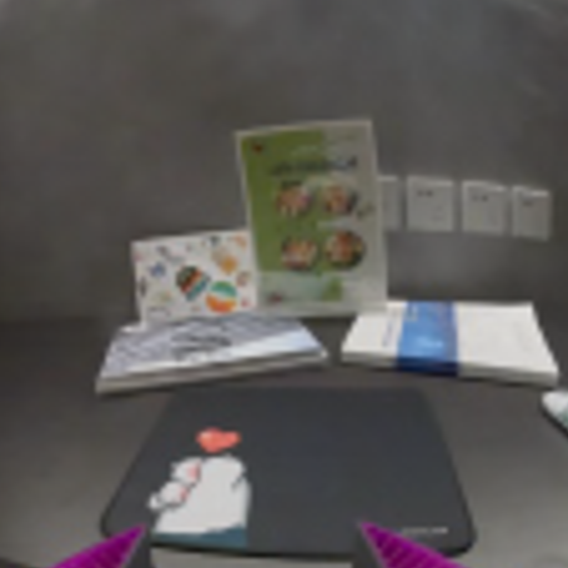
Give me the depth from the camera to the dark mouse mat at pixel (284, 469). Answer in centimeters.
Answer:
It's 36.0 cm away.
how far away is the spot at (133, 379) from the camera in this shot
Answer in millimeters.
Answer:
I'd say 521 mm.
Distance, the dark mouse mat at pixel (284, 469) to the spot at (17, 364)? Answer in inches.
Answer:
Straight line: 19.6 in.
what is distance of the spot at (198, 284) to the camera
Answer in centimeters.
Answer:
Depth: 76.3 cm.
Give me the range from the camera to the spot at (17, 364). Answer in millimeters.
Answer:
It's 608 mm away.
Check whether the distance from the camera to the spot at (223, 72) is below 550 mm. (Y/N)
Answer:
N
